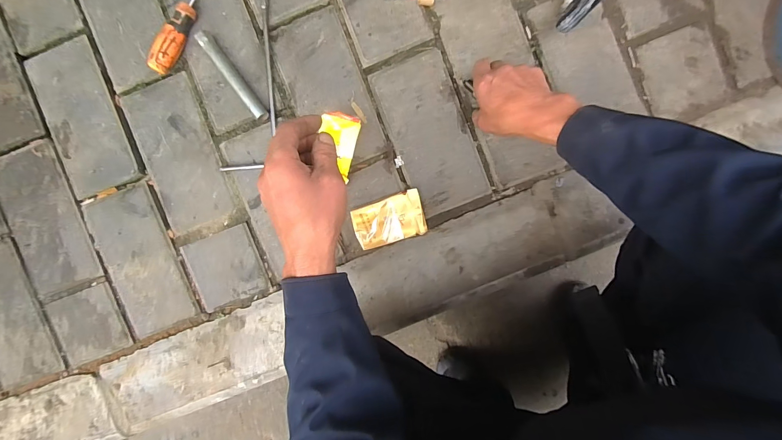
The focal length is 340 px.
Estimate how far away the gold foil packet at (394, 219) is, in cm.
51.7
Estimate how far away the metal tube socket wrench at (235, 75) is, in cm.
50.7
